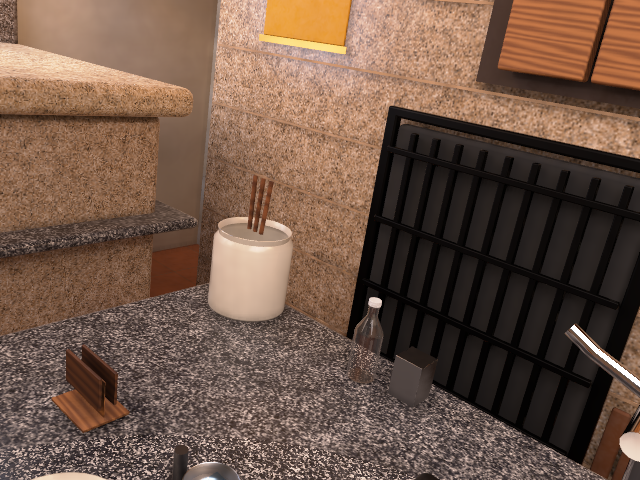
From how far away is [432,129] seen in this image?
7.176ft

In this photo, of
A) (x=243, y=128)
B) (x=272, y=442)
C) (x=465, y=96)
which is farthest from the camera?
(x=243, y=128)

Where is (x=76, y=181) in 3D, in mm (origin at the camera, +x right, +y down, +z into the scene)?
(-983, -236, 2270)

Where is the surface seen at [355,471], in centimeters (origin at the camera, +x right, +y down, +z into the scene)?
(8.4, 54.7, 133.0)

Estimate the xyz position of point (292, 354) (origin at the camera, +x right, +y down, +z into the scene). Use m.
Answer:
(-0.088, 0.364, 1.790)

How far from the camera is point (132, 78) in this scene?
2.475 meters

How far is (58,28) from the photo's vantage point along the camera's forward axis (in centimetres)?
364.6

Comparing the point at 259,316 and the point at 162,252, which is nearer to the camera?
the point at 259,316

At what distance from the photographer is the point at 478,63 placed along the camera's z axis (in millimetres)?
2029

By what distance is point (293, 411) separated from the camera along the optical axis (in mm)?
1512

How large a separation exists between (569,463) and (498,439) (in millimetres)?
184

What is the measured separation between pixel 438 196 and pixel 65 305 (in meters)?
1.628

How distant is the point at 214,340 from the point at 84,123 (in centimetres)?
106.5

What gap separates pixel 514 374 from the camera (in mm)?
2034

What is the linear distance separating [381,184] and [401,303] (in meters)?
0.487

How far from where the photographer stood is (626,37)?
63.05 inches

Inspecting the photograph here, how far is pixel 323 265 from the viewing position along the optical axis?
2665mm

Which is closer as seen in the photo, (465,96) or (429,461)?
(429,461)

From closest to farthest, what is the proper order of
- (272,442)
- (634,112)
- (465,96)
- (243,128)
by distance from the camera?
(272,442) → (634,112) → (465,96) → (243,128)

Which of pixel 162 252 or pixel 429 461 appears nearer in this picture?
pixel 429 461

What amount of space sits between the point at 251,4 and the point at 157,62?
1785 millimetres

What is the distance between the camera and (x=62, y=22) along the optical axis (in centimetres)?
365.2

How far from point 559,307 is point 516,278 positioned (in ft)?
0.585
